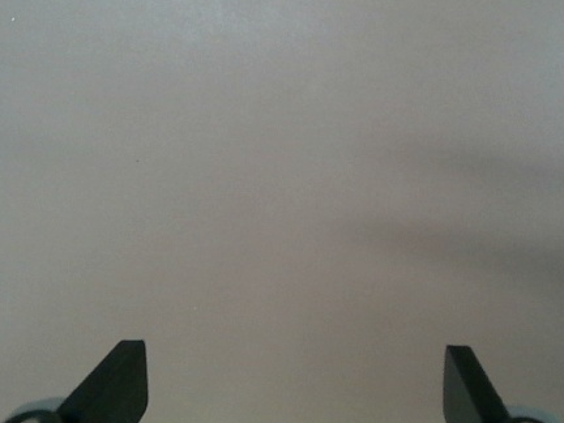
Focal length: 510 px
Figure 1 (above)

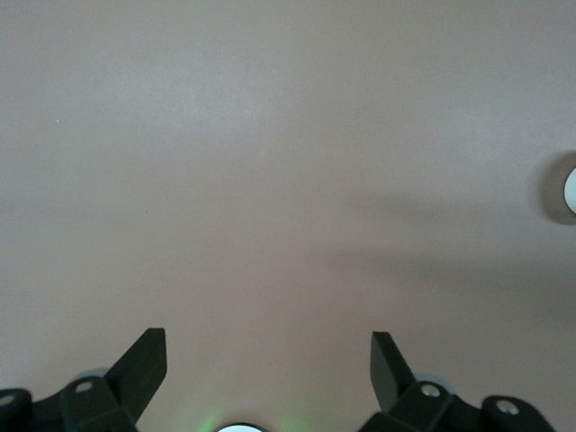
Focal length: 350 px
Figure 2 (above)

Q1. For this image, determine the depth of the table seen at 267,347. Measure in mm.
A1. 643 mm

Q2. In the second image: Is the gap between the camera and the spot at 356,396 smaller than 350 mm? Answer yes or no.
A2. no

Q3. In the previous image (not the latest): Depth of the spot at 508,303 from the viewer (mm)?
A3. 595 mm

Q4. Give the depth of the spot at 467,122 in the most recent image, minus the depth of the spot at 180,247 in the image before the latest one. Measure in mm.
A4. -84 mm

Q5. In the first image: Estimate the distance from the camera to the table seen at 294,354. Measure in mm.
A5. 651 mm

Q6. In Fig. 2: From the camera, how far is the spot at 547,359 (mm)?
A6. 616 mm

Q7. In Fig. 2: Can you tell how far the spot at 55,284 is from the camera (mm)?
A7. 640 mm

